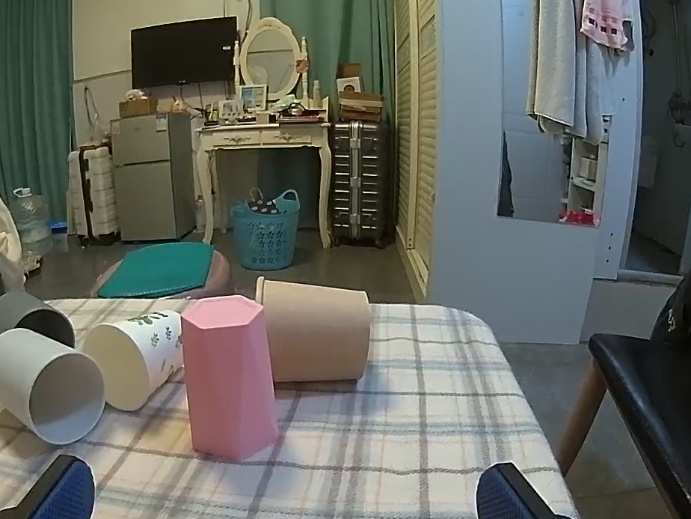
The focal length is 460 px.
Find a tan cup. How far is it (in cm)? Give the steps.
Position in the image: (318, 329)
Opposite edges: (312, 285), (312, 380)
Span in the image = 380 - 285 = 95 px
Actual span ≈ 7.4 cm
Depth = focal length * actual span / span in the image = 460 * 7.4 / 95 = 35.8 cm
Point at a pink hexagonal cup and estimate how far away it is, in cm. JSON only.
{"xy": [227, 360], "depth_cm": 27.4}
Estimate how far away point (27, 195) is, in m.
2.536
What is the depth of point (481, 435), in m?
0.305
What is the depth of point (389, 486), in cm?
26.8
